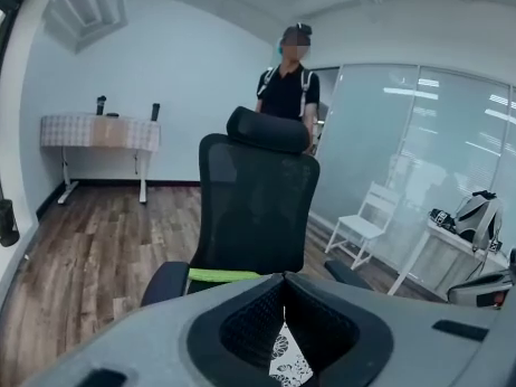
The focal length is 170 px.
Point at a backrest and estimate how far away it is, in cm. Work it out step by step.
Position in the image: (256, 192)
Endpoints: (249, 270), (260, 147)
Apparent size = sqrt((260 - 249)**2 + (270 - 147)**2) = 123 px
Actual size ~ 50.6 cm
Depth = focal length * actual size / apparent size = 170 * 50.6 / 123 = 69.9 cm
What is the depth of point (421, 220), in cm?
146.5
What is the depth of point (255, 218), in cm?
65.0
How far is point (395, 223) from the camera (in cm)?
166.6
